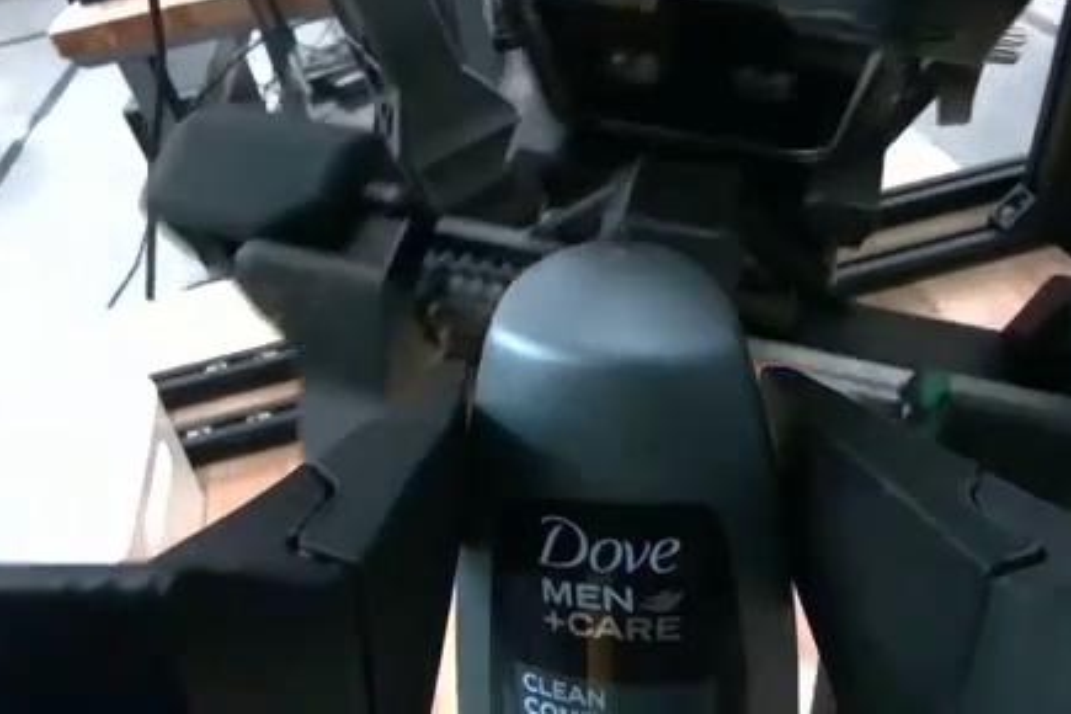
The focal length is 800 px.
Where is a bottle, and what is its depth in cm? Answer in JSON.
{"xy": [621, 589], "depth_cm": 8.2}
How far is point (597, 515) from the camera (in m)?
0.08
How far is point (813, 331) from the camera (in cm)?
14.5
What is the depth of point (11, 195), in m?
2.62
